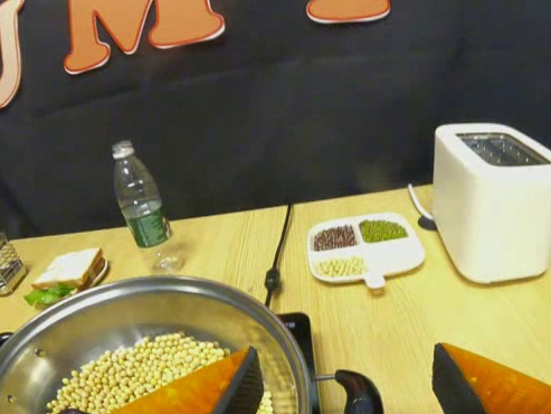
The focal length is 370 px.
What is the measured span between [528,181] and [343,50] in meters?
0.460

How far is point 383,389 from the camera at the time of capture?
27.9cm

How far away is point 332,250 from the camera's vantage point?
50.4cm

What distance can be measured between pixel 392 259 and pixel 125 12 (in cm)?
70.5

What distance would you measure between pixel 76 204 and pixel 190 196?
0.306 metres

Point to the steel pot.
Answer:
[138, 346]

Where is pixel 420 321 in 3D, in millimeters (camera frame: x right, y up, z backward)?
(153, -144, -348)

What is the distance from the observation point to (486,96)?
0.616 meters

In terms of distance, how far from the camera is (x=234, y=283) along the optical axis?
49.8 cm

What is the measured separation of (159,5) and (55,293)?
61.5 cm

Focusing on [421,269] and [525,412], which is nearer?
[525,412]

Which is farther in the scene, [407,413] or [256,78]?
[256,78]

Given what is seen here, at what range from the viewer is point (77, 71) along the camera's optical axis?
62.2cm

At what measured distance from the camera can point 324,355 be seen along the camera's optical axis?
34.0cm

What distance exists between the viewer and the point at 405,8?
0.548 m

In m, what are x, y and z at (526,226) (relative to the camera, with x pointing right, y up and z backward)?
(0.262, -0.026, -0.309)

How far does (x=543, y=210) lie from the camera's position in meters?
0.292

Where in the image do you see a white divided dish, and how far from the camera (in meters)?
(367,245), 0.494 meters

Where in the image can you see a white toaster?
[499, 200]

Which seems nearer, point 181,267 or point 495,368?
point 495,368
